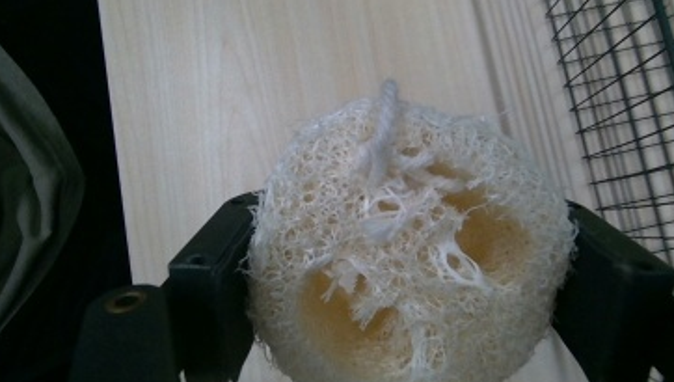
(1) Is the gap between the camera and the surface at (192, 338) smaller than 40mm?
A) No
B) Yes
Solution: A
(2) Checking: how far is the surface at (118, 271) from the surface at (561, 123)?
A) 551mm
B) 336mm
Solution: B
(3) At what distance from the camera does the surface at (365, 323) appear?
A) 109mm
B) 64mm
Solution: B
(4) which of the surface at (118, 271) and the surface at (280, 133) does the camera see from farther away
A) the surface at (118, 271)
B) the surface at (280, 133)
Solution: A
(5) What distance is there between the surface at (280, 133) and the surface at (159, 144)?
A) 67mm
B) 32mm
Solution: A
(6) Tell me if the surface at (440, 375) is beyond 50mm from the camera.
A) No
B) Yes
Solution: B
(7) what's the real distance the surface at (365, 323) to the surface at (440, 375)
Solution: 14mm.
(8) the depth at the surface at (561, 123)?
A) 206mm
B) 130mm
Solution: A
